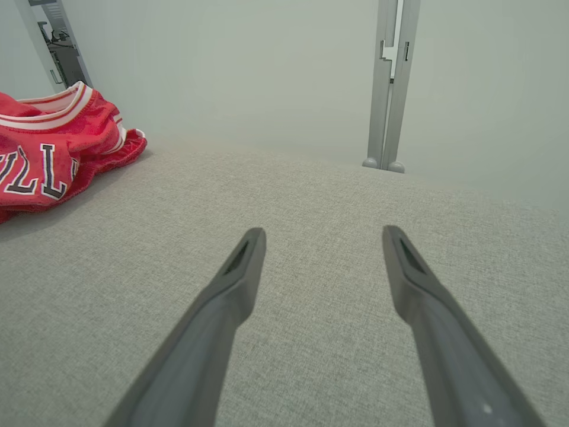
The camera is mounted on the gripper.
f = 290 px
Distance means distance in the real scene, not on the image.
Next, the distance between the point at [452, 211] and the point at [136, 402]. A rough figure will do. Spell it out.
thirty-two centimetres
Give me the depth of the point at [69, 131]. A rough figure will do. Spell it out.
forty centimetres
For the log: distance between the point at [500, 20] and the point at [262, 372]? A rough figure will do. Spell it out.
sixty-six centimetres
Is the point at [500, 20] more remote from the camera than the point at [112, 334]?
yes
